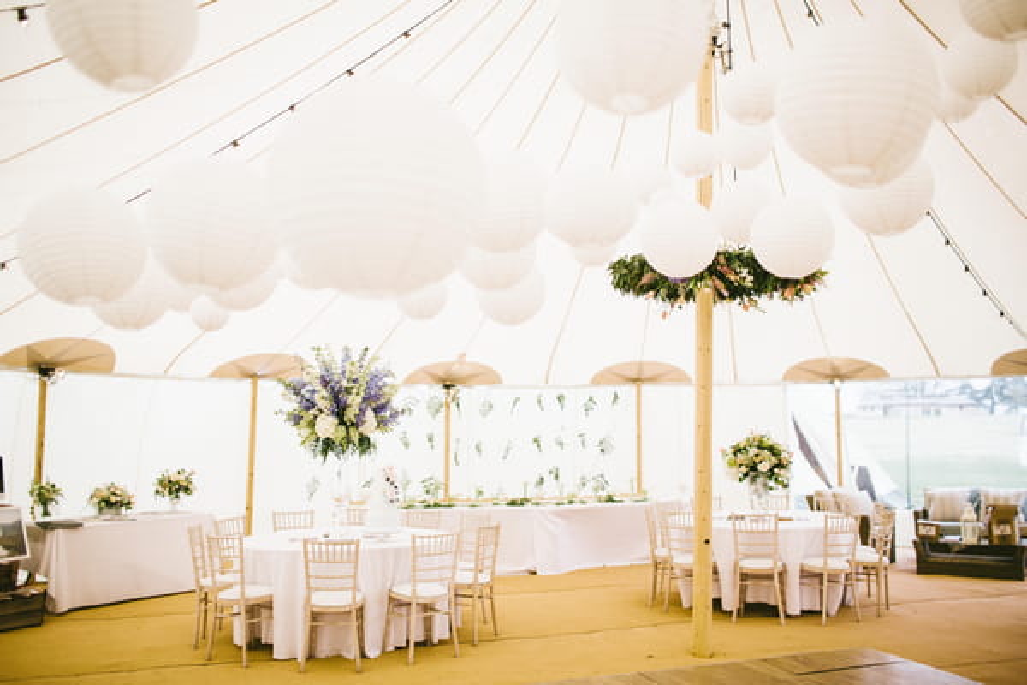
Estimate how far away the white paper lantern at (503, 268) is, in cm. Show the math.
Edges: (462, 269), (534, 265)
Real size ≈ 30.5 cm
Size in pixels = √((534 − 462)² + (269 − 265)²) = 72 px
Focal length ≈ 720 px
Distance = focal length × real size ÷ size in pixels = 720 × 30.5 ÷ 72 = 305.0 cm
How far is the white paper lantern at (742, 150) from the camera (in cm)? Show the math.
Edges: (718, 144), (771, 144)
Real size ≈ 30.9 cm
Size in pixels = 771 − 718 = 53 px
Distance = focal length × real size ÷ size in pixels = 720 × 30.9 ÷ 53 = 419.8 cm
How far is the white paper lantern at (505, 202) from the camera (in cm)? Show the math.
Edges: (521, 153), (500, 252)
Real size ≈ 37.7 cm
Size in pixels = √((521 − 500)² + (252 − 153)²) = 101 px
Distance = focal length × real size ÷ size in pixels = 720 × 37.7 ÷ 101 = 268.8 cm
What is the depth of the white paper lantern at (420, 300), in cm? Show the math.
Edges: (400, 309), (448, 288)
Real size ≈ 26.8 cm
Size in pixels = √((448 − 400)² + (309 − 288)²) = 52 px
Distance = focal length × real size ÷ size in pixels = 720 × 26.8 ÷ 52 = 371.1 cm
